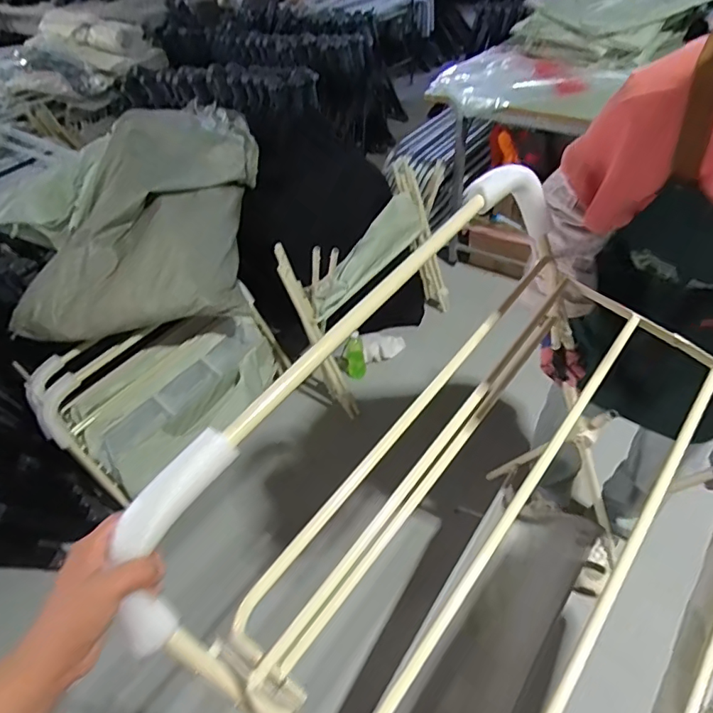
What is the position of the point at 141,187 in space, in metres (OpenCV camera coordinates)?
(-0.651, -0.511, 1.543)

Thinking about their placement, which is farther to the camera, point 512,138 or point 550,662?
point 512,138

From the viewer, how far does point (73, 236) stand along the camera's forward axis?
4.809 ft

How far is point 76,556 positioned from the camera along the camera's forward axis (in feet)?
1.34

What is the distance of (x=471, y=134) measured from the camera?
7.138 feet

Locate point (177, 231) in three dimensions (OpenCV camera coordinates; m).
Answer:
(-0.550, -0.384, 1.560)

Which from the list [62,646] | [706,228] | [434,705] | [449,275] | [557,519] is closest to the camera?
[62,646]

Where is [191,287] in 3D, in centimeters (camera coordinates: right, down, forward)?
(-47.9, -20.1, 147.8)

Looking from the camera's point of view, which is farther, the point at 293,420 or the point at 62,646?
the point at 293,420

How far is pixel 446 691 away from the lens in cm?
110.0

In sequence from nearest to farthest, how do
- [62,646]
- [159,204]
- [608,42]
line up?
[62,646] → [159,204] → [608,42]

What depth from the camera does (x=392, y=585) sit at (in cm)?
141.7

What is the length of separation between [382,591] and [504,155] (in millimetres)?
1670

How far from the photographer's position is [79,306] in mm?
1448

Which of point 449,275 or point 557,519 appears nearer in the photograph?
point 557,519

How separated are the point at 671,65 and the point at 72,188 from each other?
1.59m

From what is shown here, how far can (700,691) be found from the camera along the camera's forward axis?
0.50m

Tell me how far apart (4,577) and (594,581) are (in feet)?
5.49

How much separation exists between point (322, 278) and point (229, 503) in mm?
782

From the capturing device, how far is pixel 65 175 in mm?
1570

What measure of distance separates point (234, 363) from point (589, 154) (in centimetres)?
129.0

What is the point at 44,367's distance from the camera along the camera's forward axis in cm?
149.4

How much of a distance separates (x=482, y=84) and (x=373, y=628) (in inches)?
74.64
